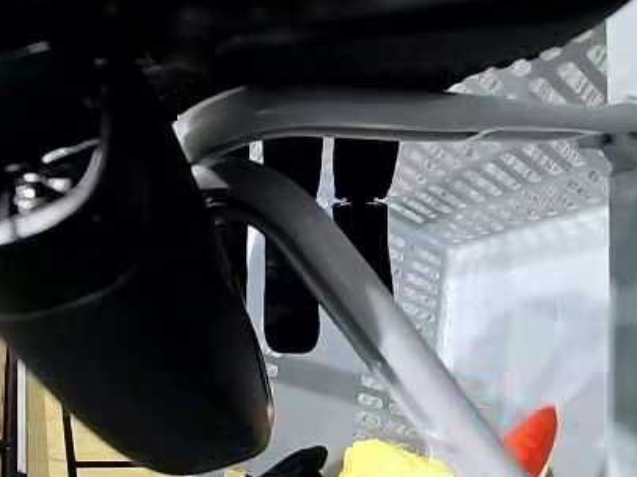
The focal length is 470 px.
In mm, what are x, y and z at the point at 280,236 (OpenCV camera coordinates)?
(-8, -1, 91)

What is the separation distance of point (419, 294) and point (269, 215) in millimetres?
378

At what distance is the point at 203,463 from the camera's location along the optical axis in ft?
0.258

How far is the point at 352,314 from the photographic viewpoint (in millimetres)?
94

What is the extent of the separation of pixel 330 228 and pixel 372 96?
0.025 metres

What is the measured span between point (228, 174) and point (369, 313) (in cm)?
3.8

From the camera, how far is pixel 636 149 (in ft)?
0.610

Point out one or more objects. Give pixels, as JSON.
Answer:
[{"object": "handle", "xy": [378, 112]}]

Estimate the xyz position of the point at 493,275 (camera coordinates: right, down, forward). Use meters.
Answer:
(0.153, 0.033, 0.446)

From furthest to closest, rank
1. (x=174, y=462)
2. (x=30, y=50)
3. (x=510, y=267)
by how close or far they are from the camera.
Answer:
(x=510, y=267)
(x=174, y=462)
(x=30, y=50)

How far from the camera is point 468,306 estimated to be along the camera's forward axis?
0.453 m

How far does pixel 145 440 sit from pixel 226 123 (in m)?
0.051

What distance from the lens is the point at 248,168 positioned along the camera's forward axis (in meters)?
0.086

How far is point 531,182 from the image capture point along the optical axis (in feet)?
1.271

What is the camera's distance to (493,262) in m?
0.449

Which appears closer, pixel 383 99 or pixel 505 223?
pixel 383 99

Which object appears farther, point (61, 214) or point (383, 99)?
point (383, 99)

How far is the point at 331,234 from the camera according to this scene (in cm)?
9.3
